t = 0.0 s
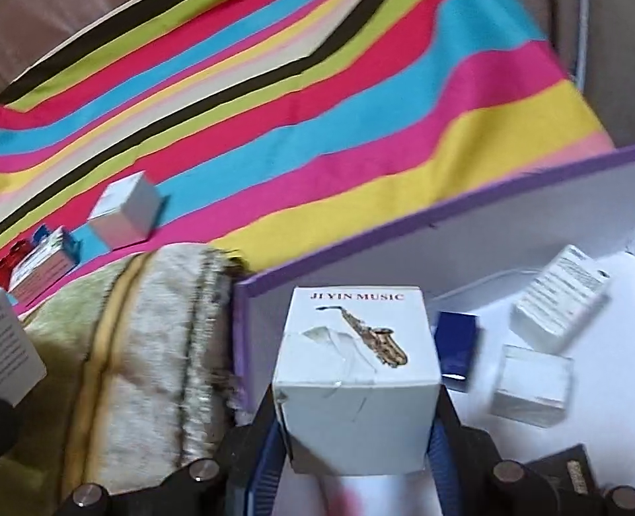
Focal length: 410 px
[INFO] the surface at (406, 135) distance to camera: 258mm
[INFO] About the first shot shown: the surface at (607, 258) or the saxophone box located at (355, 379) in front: The saxophone box located at (355, 379)
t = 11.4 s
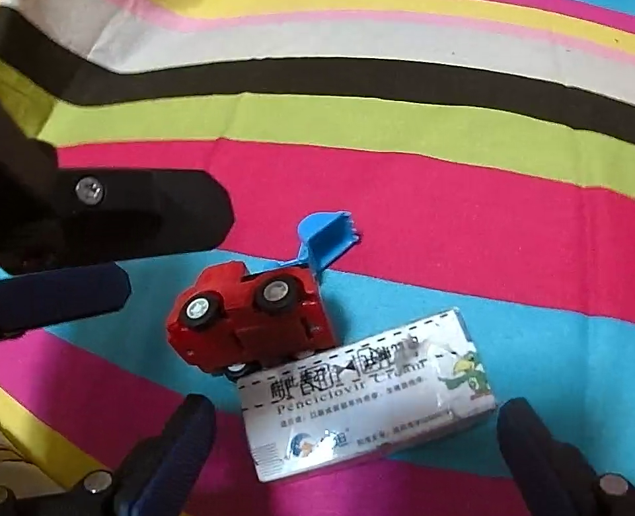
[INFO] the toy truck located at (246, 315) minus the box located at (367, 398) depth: 20mm
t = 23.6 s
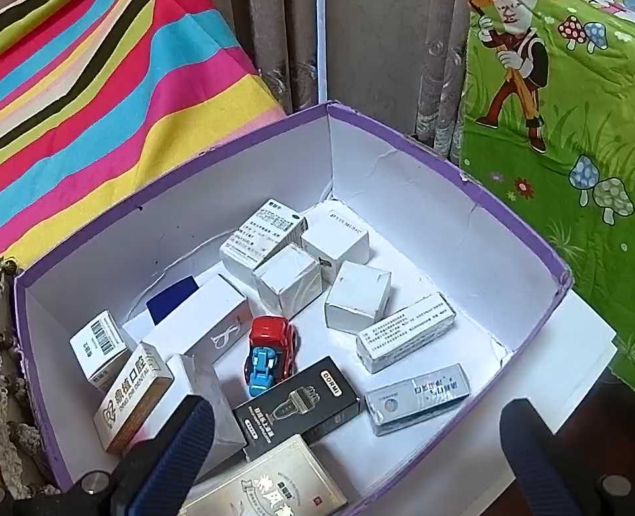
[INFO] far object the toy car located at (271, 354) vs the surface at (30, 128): The surface at (30, 128)
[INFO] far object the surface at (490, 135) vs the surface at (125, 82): The surface at (490, 135)
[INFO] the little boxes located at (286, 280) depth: 300mm
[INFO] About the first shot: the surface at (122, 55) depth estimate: 601mm
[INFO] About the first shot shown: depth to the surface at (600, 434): 189mm
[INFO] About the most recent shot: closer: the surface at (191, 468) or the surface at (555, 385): The surface at (191, 468)
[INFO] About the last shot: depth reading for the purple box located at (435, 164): 275mm
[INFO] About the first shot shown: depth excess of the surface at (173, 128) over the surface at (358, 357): 301mm
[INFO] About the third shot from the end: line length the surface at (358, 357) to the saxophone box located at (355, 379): 7mm
